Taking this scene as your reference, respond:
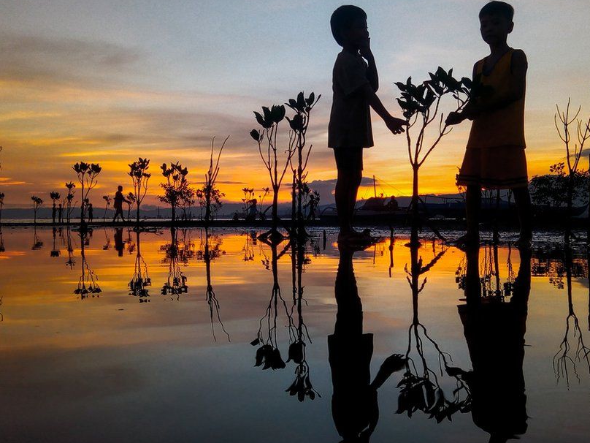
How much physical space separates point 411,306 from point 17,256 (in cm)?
635

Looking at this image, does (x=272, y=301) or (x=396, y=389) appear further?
(x=272, y=301)

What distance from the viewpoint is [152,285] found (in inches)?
162

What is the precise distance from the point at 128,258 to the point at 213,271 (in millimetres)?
2461

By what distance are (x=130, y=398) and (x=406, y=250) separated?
6.28 metres

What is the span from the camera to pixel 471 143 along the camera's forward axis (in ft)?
21.5

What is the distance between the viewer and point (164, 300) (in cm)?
330

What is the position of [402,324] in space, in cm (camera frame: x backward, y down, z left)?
(-247, 46, -48)

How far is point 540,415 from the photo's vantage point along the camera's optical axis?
1304 mm

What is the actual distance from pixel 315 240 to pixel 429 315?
8.13 m

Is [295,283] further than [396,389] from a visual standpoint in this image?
Yes

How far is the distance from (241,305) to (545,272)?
8.90ft

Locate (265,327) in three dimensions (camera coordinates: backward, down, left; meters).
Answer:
(-2.47, 0.47, 0.13)

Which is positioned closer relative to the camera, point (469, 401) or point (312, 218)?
point (469, 401)

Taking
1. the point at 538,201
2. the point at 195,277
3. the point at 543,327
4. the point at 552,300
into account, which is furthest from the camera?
the point at 538,201

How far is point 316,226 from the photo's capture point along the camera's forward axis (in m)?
19.9

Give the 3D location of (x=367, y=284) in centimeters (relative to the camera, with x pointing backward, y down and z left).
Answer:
(-392, 44, -51)

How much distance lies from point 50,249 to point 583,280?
27.2 ft

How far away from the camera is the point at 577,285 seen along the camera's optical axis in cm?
369

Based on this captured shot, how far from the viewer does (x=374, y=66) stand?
635cm

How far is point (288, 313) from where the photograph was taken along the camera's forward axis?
2871 millimetres

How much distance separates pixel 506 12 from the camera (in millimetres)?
6170

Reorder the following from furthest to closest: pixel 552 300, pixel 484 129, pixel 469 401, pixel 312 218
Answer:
pixel 312 218 > pixel 484 129 > pixel 552 300 > pixel 469 401
